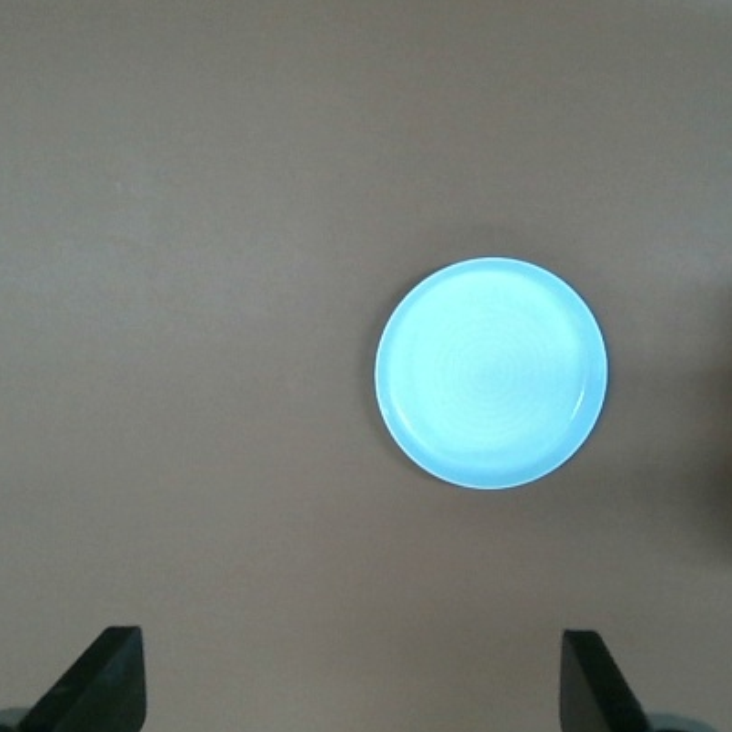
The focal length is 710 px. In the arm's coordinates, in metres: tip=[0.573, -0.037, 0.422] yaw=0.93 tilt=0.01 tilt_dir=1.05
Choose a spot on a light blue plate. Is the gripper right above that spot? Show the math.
Light blue plate: at (490, 366)
Going straight down, the gripper lands at: (380, 432)
Error right in the image ≈ 0.091 m
Error up in the image ≈ 0.054 m
Image right, in the arm's axes = (cos(yaw), sin(yaw)) = (cos(0.93), sin(0.93)) = (0.598, 0.802)
Image up, in the arm's axes = (-sin(yaw), cos(yaw)) = (-0.802, 0.598)
Move = error right × image right + error up × image up = 0.091 × (0.598, 0.802) + 0.054 × (-0.802, 0.598) = (0.011, 0.105) m
Target = tip + move = (0.573, -0.037) + (0.011, 0.105) = (0.584, 0.068) m
Length of the move = √(0.011² + 0.105²) = 0.106 m
Lined up (within 0.02 m)? 0.106 ≥ 0.02, so no
